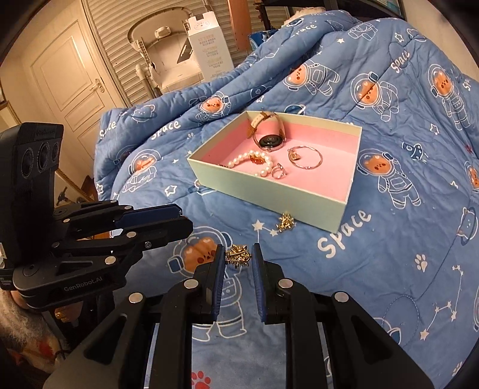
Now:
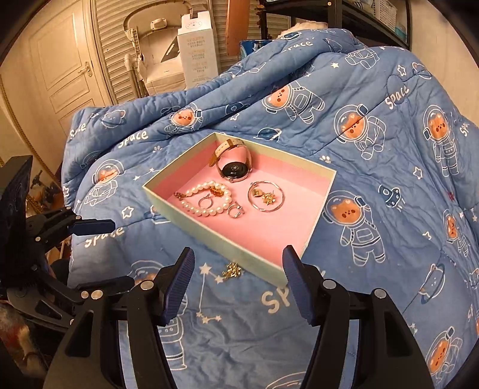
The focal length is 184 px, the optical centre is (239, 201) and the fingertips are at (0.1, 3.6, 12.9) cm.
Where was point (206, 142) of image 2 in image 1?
[240, 119]
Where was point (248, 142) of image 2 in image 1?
[279, 114]
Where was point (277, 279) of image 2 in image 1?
[331, 224]
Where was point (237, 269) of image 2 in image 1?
[290, 219]
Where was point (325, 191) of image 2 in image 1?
[356, 147]
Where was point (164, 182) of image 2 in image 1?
[207, 156]
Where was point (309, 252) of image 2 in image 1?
[353, 200]
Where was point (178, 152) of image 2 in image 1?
[214, 132]
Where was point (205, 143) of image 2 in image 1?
[239, 120]
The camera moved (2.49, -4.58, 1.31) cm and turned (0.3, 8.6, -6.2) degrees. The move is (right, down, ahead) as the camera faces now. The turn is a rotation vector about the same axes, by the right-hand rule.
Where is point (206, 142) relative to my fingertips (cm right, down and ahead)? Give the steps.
Match in image 1: (240, 119)
Lens distortion: too large to triangulate
Estimated depth: about 27.7 cm
Right of the camera: about -5.2 cm
Down from the camera: about -9.4 cm
From the fingertips = (right, down, depth) - fingertips = (-5.2, -9.4, 27.7) - (0.1, 3.6, 12.9) = (-5.3, -13.0, 14.8) cm
Between the fingers? no
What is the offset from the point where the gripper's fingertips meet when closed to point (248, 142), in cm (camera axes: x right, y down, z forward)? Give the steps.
Match in image 1: (279, 114)
Lens distortion: too large to triangulate
Estimated depth: about 26.0 cm
Right of the camera: about 1.3 cm
Down from the camera: about -8.7 cm
From the fingertips = (right, down, depth) - fingertips = (1.3, -8.7, 26.0) - (0.1, 3.6, 12.9) = (1.2, -12.3, 13.1) cm
Between the fingers? no
